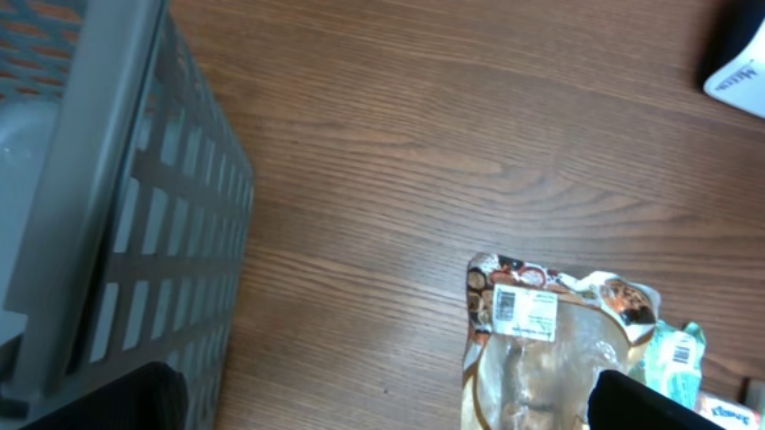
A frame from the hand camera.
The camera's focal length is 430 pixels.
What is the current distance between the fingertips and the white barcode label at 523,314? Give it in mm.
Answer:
270
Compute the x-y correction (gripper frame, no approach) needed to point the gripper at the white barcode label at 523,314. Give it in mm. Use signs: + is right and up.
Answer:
111, -132
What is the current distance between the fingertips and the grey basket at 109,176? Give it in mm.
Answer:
80
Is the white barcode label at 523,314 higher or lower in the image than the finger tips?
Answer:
higher
